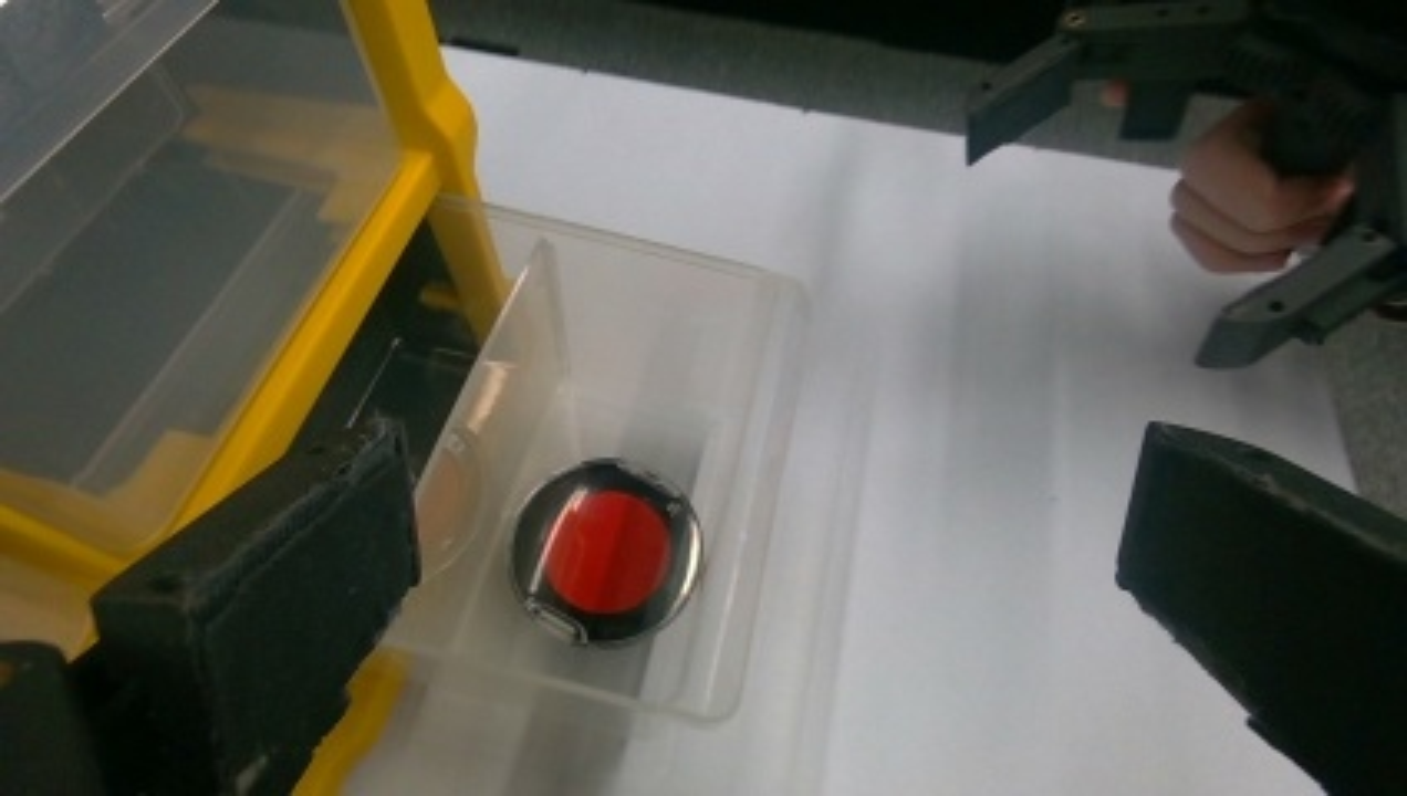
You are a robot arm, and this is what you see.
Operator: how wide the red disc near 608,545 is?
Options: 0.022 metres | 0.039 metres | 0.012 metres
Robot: 0.039 metres
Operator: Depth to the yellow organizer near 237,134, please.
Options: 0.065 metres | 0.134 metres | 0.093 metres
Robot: 0.134 metres
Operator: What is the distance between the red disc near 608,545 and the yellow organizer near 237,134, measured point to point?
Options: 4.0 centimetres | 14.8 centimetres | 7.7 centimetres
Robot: 14.8 centimetres
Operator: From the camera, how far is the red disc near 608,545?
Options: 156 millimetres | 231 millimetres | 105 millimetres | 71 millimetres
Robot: 231 millimetres
